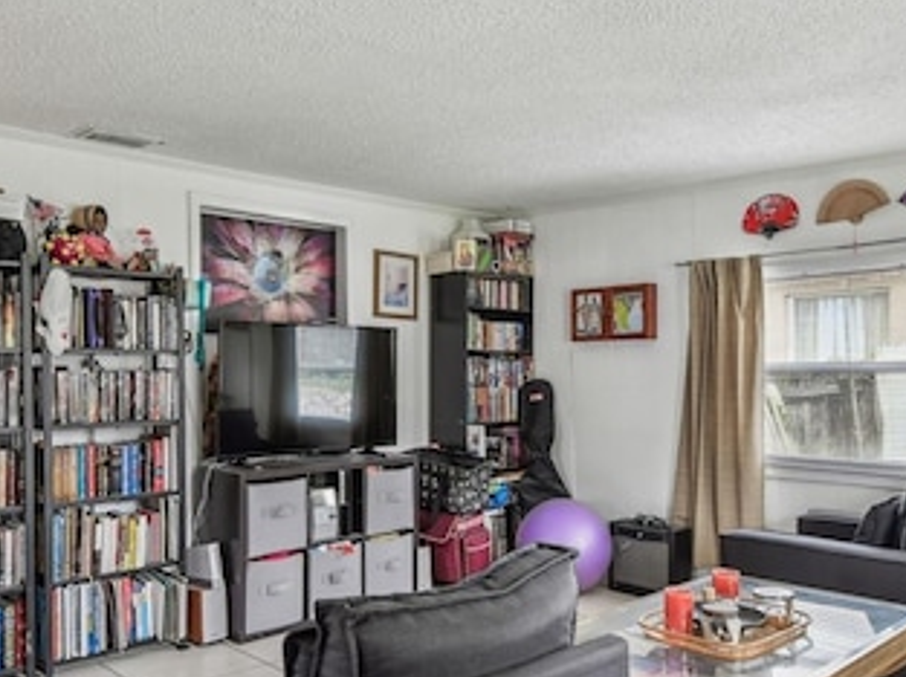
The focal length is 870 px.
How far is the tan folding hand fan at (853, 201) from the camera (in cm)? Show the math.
Edge pixels: (820, 201), (890, 200)
True size ≈ 34.9 cm
Apparent size = √((890 − 820)² + (201 − 200)²) = 70 px
Distance = focal length × true size / apparent size = 870 × 34.9 / 70 = 433.8 cm
